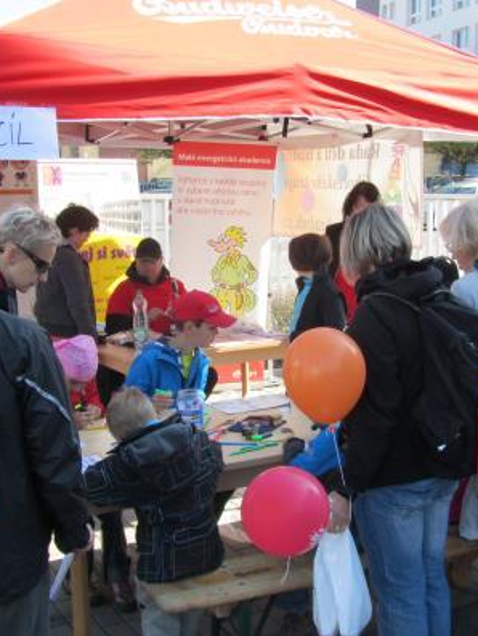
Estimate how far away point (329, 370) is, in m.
2.533
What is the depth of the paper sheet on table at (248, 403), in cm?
420.3
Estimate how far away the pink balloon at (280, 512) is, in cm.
261.9
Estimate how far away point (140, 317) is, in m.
5.352
